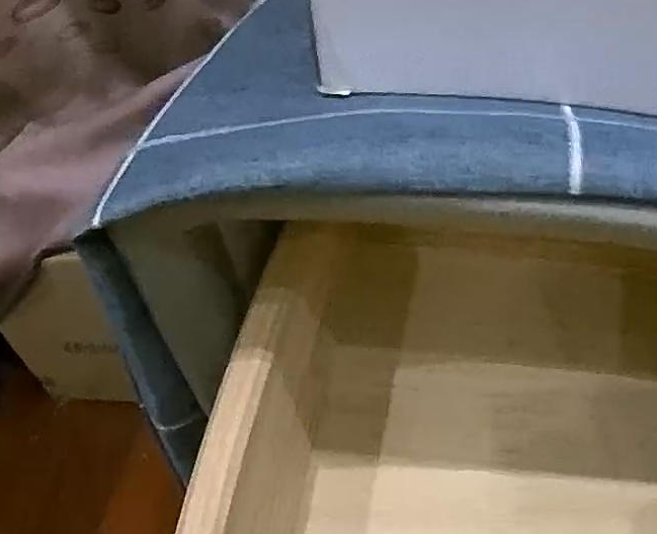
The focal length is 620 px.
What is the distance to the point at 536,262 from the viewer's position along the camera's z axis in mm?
316

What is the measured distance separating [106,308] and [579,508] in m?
0.20

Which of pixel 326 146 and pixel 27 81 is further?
pixel 27 81

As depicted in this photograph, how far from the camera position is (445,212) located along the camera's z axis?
154 mm

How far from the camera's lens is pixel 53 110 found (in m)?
0.61

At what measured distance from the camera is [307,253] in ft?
0.81

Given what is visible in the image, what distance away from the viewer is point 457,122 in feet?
0.52

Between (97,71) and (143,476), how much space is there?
42.0cm

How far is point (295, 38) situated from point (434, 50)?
73 millimetres

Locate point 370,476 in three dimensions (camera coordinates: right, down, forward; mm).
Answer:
(16, 86, 246)

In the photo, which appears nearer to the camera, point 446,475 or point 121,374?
point 446,475

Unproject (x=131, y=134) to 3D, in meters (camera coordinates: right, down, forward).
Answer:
(-0.188, -0.132, 0.562)

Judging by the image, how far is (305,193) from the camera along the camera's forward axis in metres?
0.16

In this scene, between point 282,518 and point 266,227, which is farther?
point 266,227

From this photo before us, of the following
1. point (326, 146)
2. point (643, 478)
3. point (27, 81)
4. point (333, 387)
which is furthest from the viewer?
point (27, 81)

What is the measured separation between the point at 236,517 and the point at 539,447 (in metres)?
0.14

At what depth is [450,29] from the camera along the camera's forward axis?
0.17 m

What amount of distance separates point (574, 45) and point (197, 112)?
0.11m

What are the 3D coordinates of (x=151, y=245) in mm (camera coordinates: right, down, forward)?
(-57, -9, 194)

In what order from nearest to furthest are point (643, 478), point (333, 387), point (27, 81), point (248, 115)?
point (248, 115)
point (643, 478)
point (333, 387)
point (27, 81)

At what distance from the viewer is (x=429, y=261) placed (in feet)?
1.06

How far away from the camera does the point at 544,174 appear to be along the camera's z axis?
14.3 centimetres

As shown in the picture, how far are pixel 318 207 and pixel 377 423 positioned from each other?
13.3 centimetres
